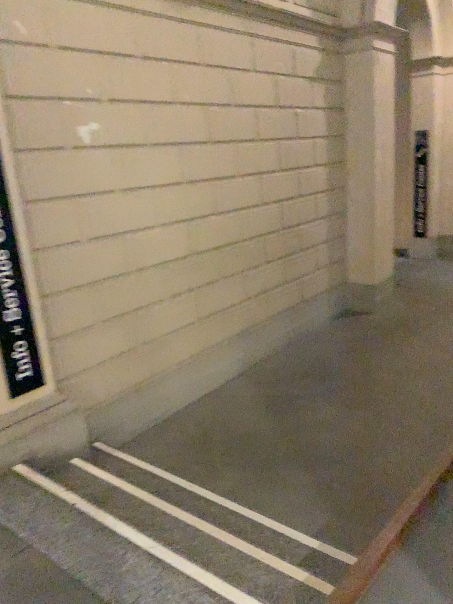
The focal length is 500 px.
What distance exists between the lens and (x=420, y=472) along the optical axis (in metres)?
2.99

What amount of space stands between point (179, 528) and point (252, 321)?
9.03ft

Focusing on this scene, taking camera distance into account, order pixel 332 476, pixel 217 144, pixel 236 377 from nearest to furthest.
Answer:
pixel 332 476 < pixel 217 144 < pixel 236 377

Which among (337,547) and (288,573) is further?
(337,547)

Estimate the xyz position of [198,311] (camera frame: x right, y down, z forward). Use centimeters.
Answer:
(-23, 14, 422)

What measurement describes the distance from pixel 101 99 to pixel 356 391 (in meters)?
2.84

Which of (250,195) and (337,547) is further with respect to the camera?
(250,195)

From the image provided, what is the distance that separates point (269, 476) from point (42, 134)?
243cm

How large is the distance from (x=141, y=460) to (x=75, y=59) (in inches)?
99.5

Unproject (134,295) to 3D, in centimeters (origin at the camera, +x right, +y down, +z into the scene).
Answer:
(-66, 0, 362)

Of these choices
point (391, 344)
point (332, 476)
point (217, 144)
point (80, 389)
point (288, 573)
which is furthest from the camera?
point (391, 344)

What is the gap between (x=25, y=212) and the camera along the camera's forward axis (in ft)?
9.46

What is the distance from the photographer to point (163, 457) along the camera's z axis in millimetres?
3299

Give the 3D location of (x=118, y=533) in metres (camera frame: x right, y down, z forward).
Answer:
(-0.45, 1.00, 2.11)

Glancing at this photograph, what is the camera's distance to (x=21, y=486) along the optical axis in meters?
2.49

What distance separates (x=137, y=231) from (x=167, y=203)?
371mm

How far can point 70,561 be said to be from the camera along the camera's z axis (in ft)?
6.49

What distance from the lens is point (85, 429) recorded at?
3219mm

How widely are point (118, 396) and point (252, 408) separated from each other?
1035 mm

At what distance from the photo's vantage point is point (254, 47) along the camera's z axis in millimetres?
4473

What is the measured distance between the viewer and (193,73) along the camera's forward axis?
3.85 meters

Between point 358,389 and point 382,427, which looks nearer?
point 382,427

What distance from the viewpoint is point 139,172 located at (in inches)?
138
